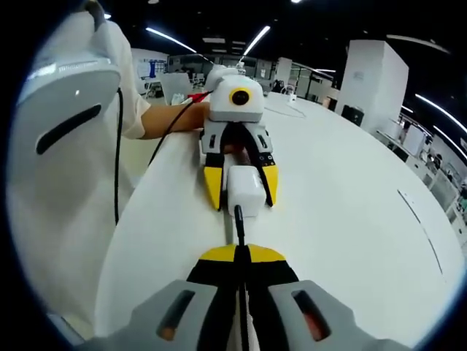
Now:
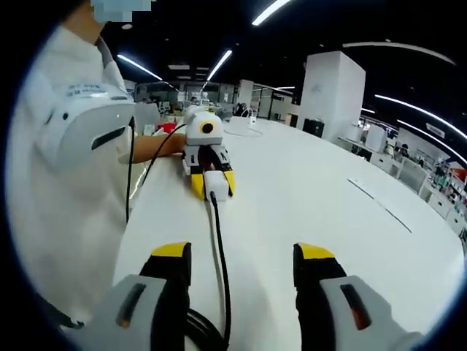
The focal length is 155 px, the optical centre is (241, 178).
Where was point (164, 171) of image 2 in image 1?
[179, 152]
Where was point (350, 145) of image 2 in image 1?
[387, 141]
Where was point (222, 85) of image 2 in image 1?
[260, 61]
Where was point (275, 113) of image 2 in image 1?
[313, 95]
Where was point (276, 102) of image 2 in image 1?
[315, 83]
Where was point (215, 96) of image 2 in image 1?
[252, 72]
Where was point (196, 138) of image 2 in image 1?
[223, 111]
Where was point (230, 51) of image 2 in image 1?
[268, 27]
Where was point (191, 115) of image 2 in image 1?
[217, 79]
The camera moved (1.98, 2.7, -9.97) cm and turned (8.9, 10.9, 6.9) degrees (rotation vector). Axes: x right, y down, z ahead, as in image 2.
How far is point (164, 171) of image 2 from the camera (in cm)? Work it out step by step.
Match in image 1: (179, 152)
Lens distortion: too large to triangulate
Estimated depth ≈ 32.5 cm
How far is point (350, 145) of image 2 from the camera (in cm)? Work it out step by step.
Match in image 1: (387, 141)
Lens distortion: too large to triangulate
Estimated depth ≈ 256.4 cm
